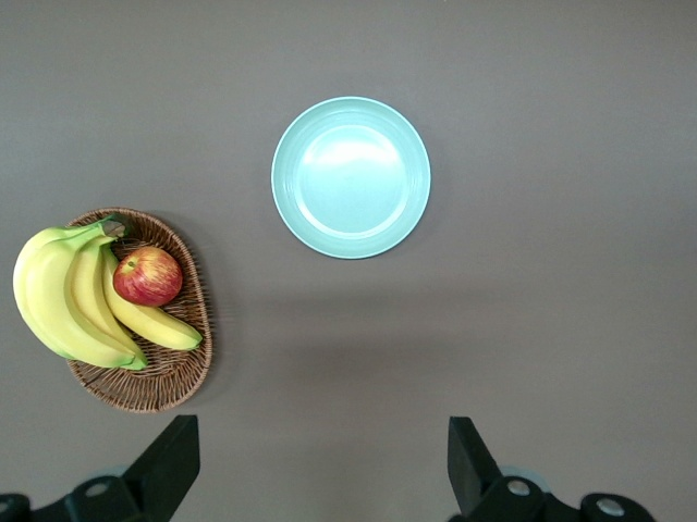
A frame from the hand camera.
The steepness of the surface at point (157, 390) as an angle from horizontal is 36 deg.
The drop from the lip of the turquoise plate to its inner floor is 0.6 in.
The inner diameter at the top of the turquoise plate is 7.3 in.
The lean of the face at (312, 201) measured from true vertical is 88 deg.
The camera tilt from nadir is 8 deg.
